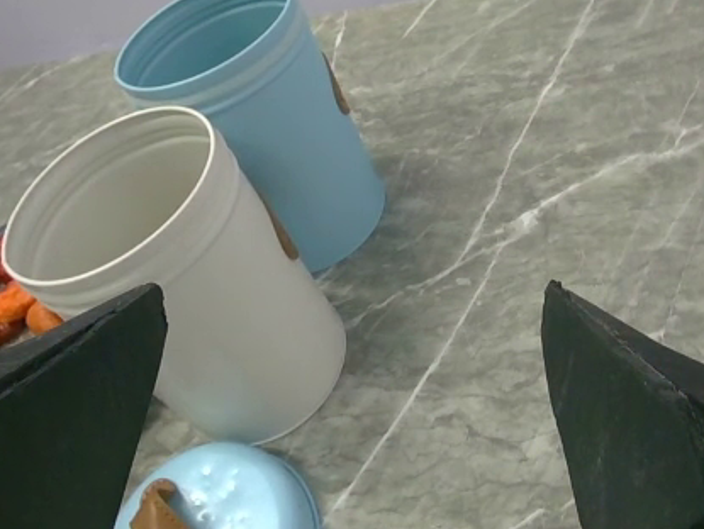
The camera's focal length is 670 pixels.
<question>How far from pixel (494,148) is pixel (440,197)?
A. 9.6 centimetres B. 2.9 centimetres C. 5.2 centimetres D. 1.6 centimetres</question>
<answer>C</answer>
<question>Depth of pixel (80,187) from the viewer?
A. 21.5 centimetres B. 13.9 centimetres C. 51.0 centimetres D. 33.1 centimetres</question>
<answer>D</answer>
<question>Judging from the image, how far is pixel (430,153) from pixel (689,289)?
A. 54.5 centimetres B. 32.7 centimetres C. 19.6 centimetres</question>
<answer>C</answer>
